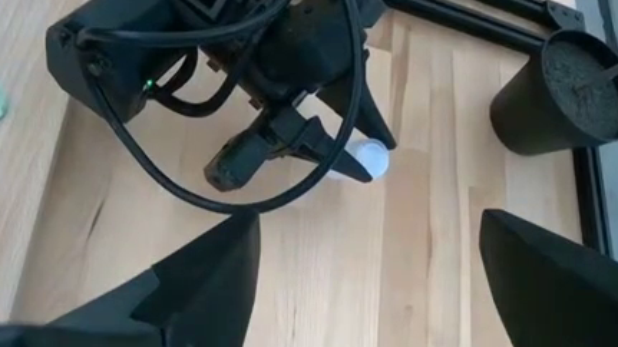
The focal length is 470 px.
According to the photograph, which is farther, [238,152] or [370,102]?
[370,102]

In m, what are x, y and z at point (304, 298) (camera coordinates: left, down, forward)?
(0.003, 0.105, 0.388)

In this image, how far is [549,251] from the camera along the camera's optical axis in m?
0.080

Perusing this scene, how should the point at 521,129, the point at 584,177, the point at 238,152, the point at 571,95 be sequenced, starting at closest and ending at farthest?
the point at 238,152
the point at 571,95
the point at 521,129
the point at 584,177

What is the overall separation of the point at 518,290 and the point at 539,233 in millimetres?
13

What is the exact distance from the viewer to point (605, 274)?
7.2 cm

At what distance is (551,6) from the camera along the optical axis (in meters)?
0.584

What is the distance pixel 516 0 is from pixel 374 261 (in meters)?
0.393

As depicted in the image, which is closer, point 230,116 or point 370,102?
point 370,102

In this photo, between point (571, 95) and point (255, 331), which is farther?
point (571, 95)

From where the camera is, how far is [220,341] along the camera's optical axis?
0.275 feet

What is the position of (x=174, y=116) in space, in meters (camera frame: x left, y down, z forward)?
(0.116, -0.049, 0.400)

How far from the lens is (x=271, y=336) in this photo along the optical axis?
1.217ft

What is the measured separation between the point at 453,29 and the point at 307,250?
0.329 meters

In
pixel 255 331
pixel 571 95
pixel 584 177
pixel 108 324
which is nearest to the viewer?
pixel 108 324

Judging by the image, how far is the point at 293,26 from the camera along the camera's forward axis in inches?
10.45

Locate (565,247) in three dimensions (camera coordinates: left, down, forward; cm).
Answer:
(-4.7, 1.4, 8.3)

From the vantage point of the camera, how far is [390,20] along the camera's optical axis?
51.3cm

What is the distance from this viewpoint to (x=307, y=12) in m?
0.264

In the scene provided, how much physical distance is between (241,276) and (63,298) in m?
0.294

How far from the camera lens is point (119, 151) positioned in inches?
14.85

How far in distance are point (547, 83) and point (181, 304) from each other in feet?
1.436

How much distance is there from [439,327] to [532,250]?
0.368m
